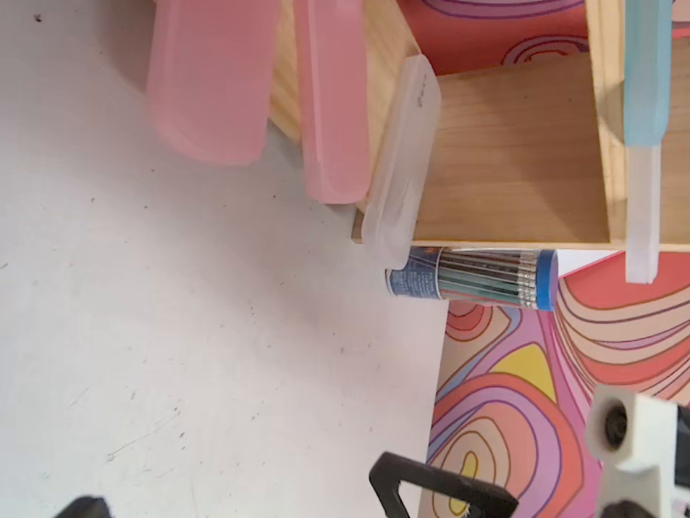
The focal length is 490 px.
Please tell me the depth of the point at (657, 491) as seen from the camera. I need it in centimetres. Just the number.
19.4
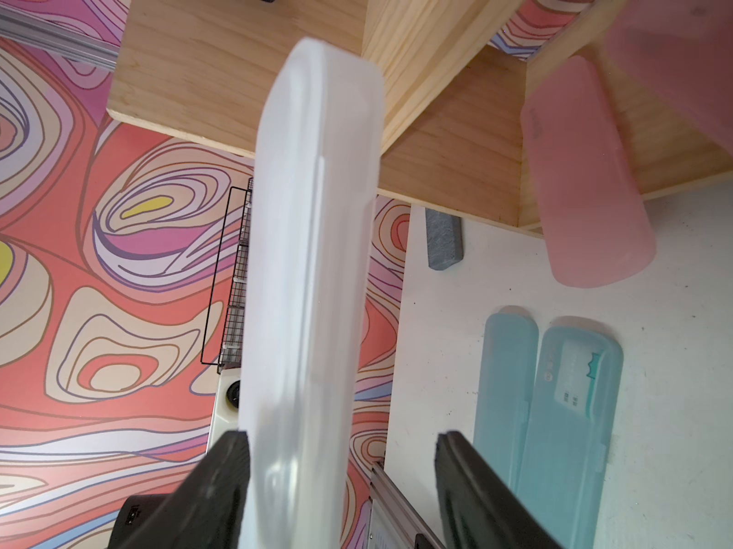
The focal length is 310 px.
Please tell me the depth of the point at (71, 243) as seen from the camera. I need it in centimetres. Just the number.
55.6
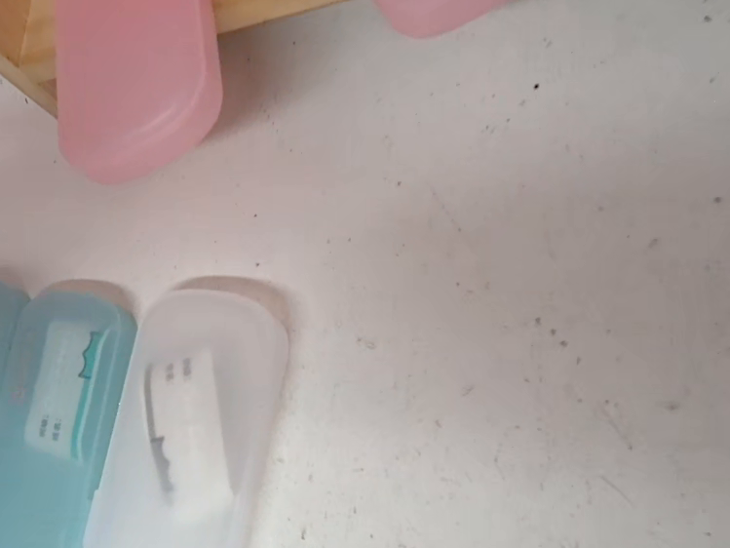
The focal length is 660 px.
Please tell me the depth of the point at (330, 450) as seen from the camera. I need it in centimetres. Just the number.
28.0
